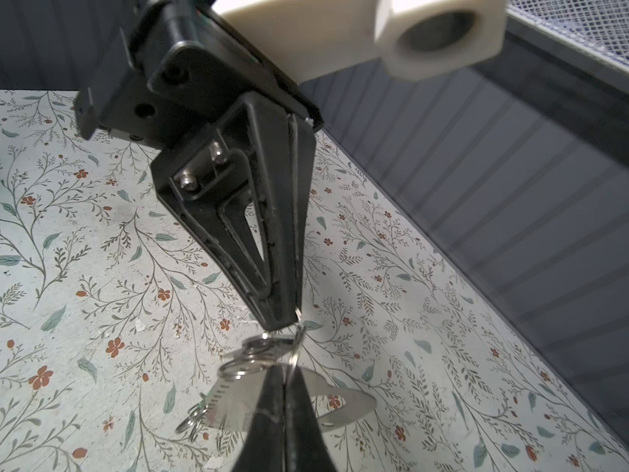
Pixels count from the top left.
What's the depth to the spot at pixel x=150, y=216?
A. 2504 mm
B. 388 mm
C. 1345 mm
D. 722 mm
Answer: B. 388 mm
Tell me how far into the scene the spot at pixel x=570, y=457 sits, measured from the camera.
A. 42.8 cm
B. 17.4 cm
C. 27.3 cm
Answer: A. 42.8 cm
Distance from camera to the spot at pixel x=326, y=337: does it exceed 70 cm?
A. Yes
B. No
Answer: B. No
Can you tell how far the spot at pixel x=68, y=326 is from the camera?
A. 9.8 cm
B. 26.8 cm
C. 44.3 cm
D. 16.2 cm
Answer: B. 26.8 cm
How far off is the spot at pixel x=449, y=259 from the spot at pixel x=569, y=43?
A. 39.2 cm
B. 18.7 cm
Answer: A. 39.2 cm
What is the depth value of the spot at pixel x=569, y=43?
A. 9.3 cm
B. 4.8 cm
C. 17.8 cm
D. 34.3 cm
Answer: D. 34.3 cm
